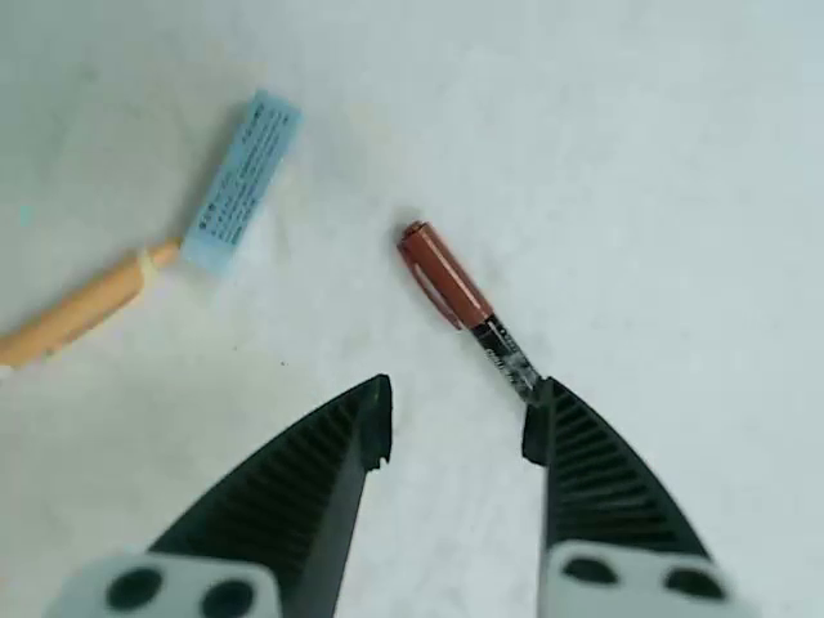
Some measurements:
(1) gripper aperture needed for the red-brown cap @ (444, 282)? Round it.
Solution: 2 cm.
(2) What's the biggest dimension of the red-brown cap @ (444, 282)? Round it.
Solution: 5 cm.
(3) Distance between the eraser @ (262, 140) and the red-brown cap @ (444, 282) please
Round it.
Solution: 8 cm.
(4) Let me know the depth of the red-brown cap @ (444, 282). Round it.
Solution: 22 cm.
